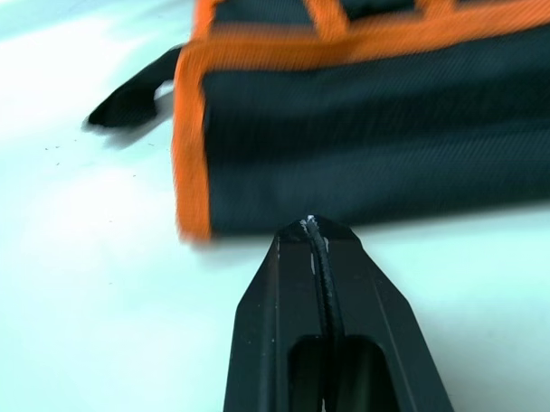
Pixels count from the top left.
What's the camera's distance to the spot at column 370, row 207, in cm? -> 9.9 cm.
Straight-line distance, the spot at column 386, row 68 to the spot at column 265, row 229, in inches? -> 2.4 in.
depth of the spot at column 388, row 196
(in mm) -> 99 mm.
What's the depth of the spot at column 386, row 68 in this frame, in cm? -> 10.8 cm.
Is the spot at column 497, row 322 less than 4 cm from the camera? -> Nope.
